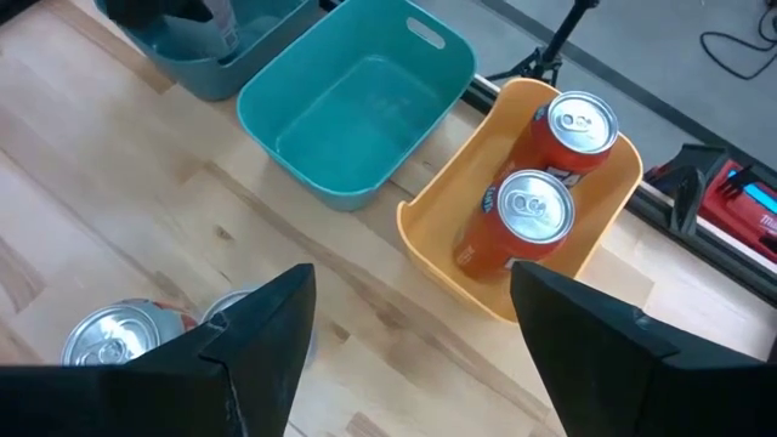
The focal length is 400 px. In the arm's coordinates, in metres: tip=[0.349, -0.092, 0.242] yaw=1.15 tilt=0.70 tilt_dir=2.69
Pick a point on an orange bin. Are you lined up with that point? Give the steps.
Orange bin: pixel (424, 231)
Going straight down, the gripper lands at: (389, 334)
Offset right in the image ≈ 0.034 m
Offset up in the image ≈ 0.097 m
Image right, in the arm's axes = (cos(yaw), sin(yaw)) = (cos(1.15), sin(1.15)) = (0.408, 0.913)
Image up, in the arm's axes = (-sin(yaw), cos(yaw)) = (-0.913, 0.408)
Move = offset right · image right + offset up · image up = 0.034 · (0.408, 0.913) + 0.097 · (-0.913, 0.408) = (-0.075, 0.071) m
Goal = tip + move = (0.349, -0.092) + (-0.075, 0.071) = (0.274, -0.021) m
Distance to move = √((-0.075)² + 0.071²) = 0.103 m
Lined up (within 0.02 m)? 0.103 ≥ 0.02, so no
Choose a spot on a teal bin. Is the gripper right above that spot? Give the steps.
Teal bin: pixel (363, 103)
Going straight down, the gripper lands at: (389, 334)
Offset right in the image ≈ -0.029 m
Offset up in the image ≈ 0.240 m
Image right, in the arm's axes = (cos(yaw), sin(yaw)) = (cos(1.15), sin(1.15)) = (0.408, 0.913)
Image up, in the arm's axes = (-sin(yaw), cos(yaw)) = (-0.913, 0.408)
Move = offset right · image right + offset up · image up = -0.029 · (0.408, 0.913) + 0.240 · (-0.913, 0.408) = (-0.231, 0.071) m
Goal = tip + move = (0.349, -0.092) + (-0.231, 0.071) = (0.118, -0.021) m
Distance to move = √((-0.231)² + 0.071²) = 0.242 m
Lined up (within 0.02 m)? 0.242 ≥ 0.02, so no
